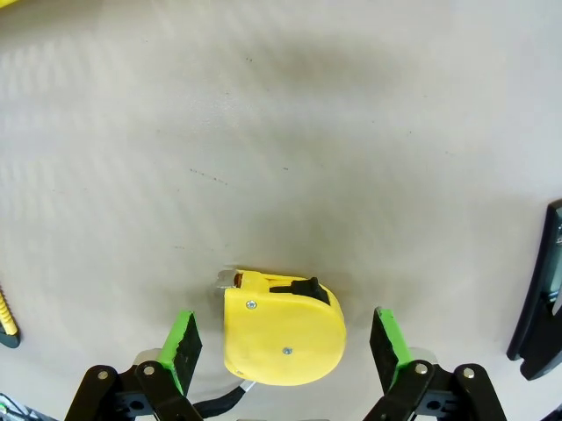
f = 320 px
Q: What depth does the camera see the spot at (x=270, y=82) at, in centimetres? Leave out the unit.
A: 11.5
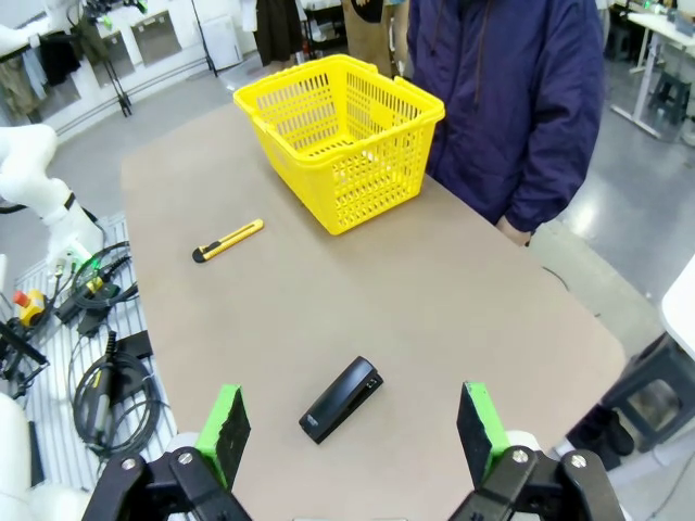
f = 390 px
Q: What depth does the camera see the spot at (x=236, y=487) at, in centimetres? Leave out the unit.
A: 42.8
